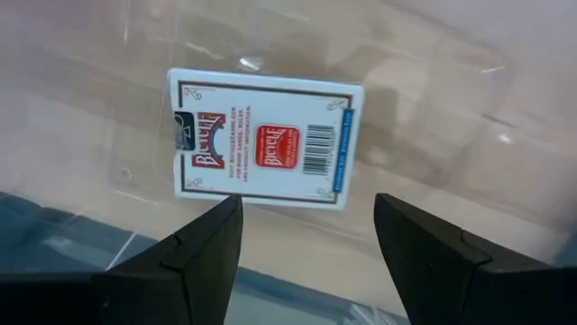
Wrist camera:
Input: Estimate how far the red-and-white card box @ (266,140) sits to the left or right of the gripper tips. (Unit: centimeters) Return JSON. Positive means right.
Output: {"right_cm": -2.1}
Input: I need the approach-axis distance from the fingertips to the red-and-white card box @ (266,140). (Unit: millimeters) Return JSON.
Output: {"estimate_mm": 45}
